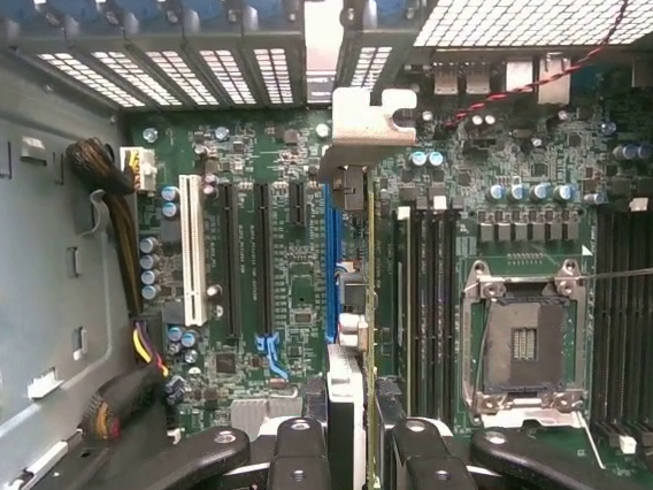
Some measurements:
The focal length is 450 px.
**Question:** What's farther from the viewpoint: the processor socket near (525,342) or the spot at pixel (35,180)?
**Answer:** the processor socket near (525,342)

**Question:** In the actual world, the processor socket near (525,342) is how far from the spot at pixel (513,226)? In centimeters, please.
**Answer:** 7.2 cm

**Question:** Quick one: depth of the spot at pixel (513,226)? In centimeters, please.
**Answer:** 26.9 cm

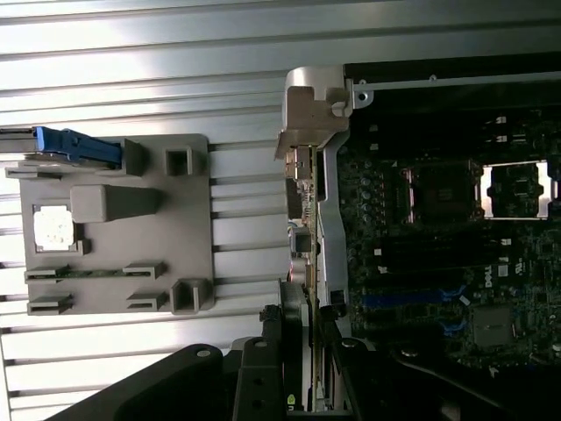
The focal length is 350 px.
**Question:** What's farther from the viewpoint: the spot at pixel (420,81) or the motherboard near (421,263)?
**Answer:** the motherboard near (421,263)

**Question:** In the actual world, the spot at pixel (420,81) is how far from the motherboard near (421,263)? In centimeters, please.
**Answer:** 22.5 cm

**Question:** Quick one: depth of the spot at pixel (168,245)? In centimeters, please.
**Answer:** 40.6 cm

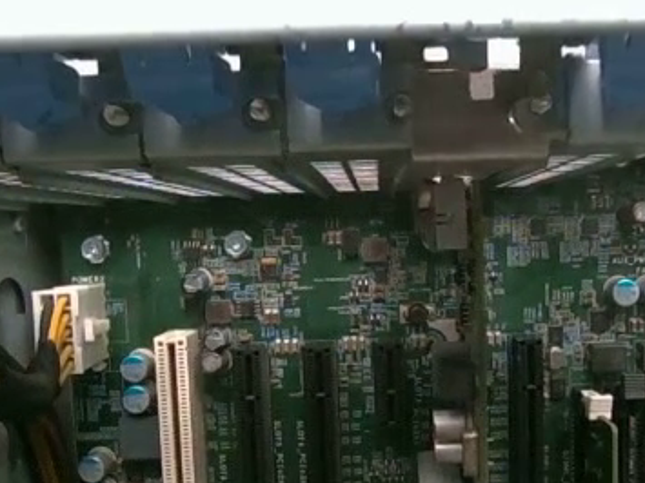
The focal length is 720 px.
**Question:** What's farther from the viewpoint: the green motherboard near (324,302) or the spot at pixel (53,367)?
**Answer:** the green motherboard near (324,302)

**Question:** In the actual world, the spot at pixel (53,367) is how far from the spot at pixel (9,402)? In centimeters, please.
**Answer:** 2.0 cm

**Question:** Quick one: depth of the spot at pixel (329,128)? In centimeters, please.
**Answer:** 10.6 cm

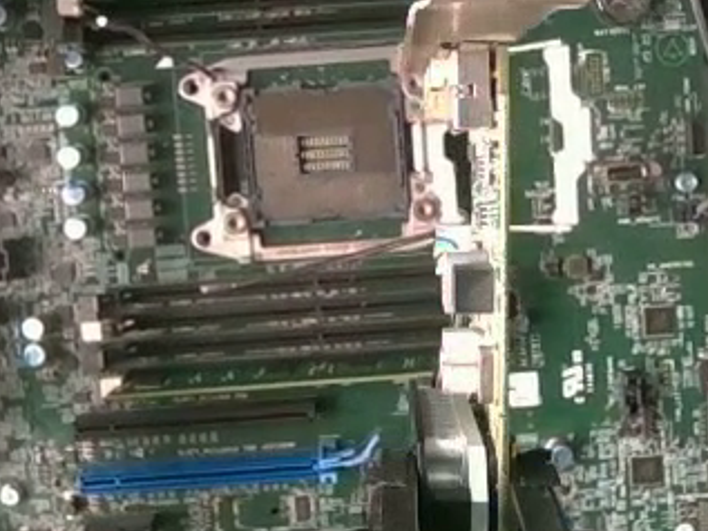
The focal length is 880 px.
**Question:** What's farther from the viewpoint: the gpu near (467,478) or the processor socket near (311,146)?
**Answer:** the processor socket

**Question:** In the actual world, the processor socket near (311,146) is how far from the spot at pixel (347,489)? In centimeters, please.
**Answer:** 13.1 cm

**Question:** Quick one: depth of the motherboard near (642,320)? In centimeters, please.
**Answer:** 33.0 cm

